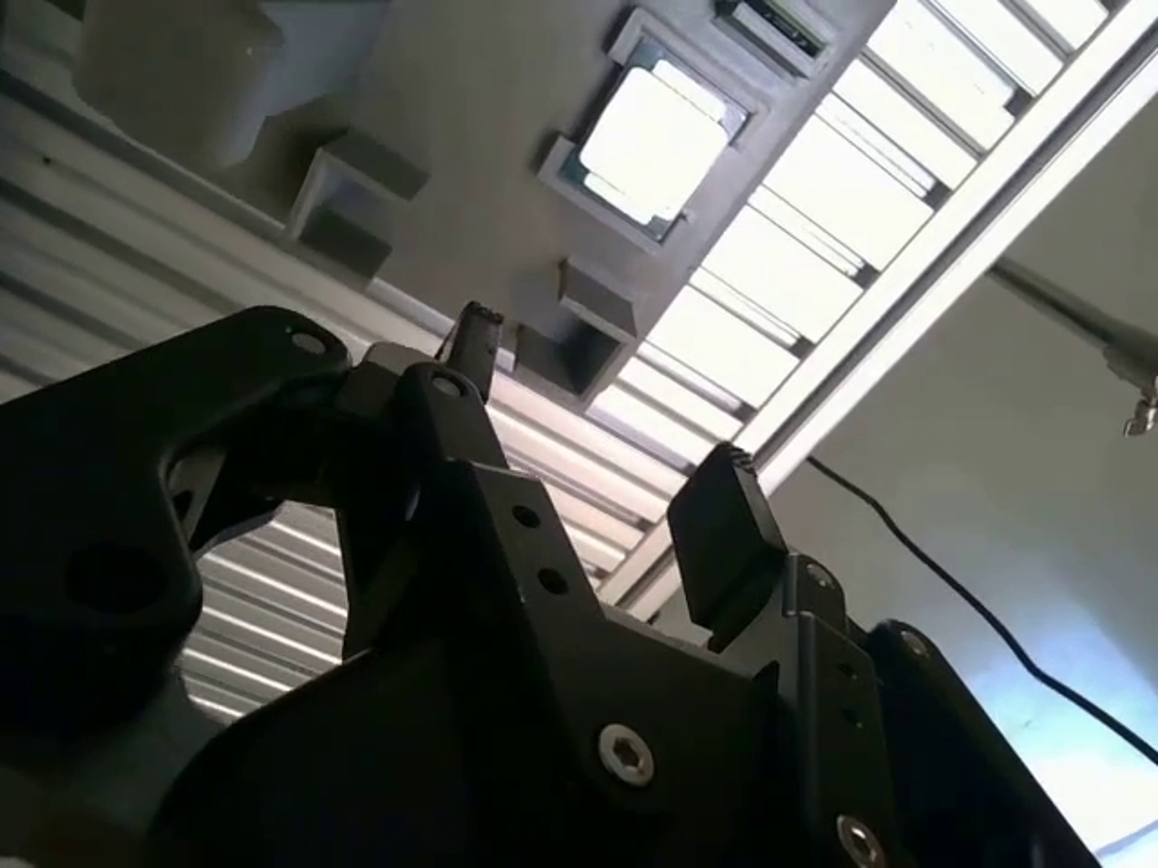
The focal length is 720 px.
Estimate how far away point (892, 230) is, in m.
0.290
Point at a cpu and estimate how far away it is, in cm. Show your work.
Location: (652, 140)
Opposite edges: (605, 203), (695, 74)
Span in pixels = sqrt((695 - 605)**2 + (203 - 74)**2) = 157 px
Real span ~ 5.2 cm
Distance = focal length * real span / span in pixels = 720 * 5.2 / 157 = 23.8 cm
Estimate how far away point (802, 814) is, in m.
0.067
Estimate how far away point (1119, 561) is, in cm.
149.5
